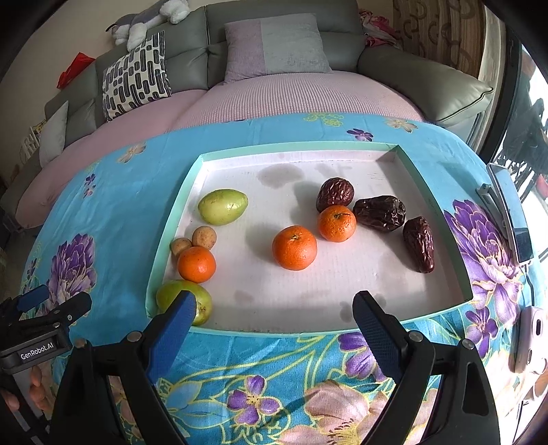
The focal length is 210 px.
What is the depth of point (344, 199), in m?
0.201
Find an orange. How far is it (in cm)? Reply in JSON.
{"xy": [294, 246], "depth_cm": 16.8}
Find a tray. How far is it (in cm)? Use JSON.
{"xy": [256, 295], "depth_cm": 18.0}
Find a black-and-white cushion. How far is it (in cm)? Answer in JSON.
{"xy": [136, 80], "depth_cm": 58.7}
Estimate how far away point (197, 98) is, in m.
0.725
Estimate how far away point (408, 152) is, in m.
0.281
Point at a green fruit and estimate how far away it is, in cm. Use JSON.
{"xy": [223, 206], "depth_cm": 20.3}
